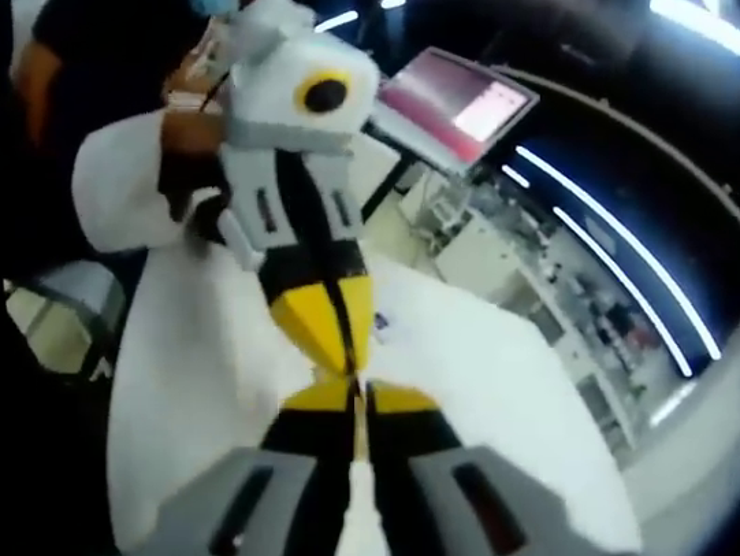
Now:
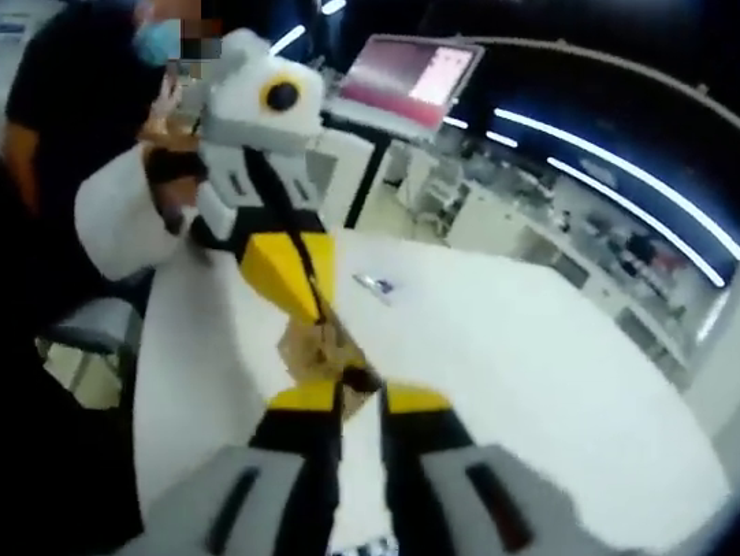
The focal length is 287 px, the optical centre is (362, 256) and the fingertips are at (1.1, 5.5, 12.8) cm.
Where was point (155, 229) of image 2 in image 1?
[157, 209]
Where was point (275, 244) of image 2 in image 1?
[310, 299]
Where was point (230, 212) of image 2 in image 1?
[258, 255]
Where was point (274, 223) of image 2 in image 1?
[309, 271]
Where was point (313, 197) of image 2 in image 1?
[355, 221]
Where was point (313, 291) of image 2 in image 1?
[347, 354]
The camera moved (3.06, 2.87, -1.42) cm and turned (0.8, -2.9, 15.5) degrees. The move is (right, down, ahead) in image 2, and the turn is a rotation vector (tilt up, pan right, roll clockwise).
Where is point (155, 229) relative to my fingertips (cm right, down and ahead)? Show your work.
Same point in image 1: (157, 209)
Lens distortion: too large to triangulate
Estimated depth ≈ 19.6 cm
Right of the camera ≈ -17.6 cm
Down from the camera ≈ -2.3 cm
Offset = (right, down, depth) - fingertips = (-17.6, -2.3, 19.6) - (1.1, 5.5, 12.8) = (-18.7, -7.8, 6.8) cm
If I closed now, would that point be between the fingertips? no
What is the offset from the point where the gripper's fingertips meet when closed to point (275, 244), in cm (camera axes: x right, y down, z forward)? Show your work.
Same point in image 1: (310, 299)
Lens distortion: small
Corrected for the turn = (310, 299) rotated by (-0.8, 2.9, -15.5) degrees = (338, 313)
Disparity in y = 313 - 244 = 69 px
Pixels from centre = 313 - 256 = 57 px
Depth = (focal length × move down - pixels from centre × move ahead) / disparity = (287 × 2.87 - 57 × (-1.42)) / 69 = (823.69 - (-80.94)) / 69 = 904.63 / 69 = 13.1 cm
Right of the camera = (x - centre x) × depth / focal length = (275 - 362) × 13.1 / 287 = -4.0 cm
Down from the camera = (y - centre y) × depth / focal length = (244 - 256) × 13.1 / 287 = -0.5 cm
Offset = (right, down, depth) - fingertips = (-4.0, -0.5, 13.1) - (1.1, 5.5, 12.8) = (-5.1, -6.0, 0.3) cm
If I closed now, would that point be between the fingertips? no
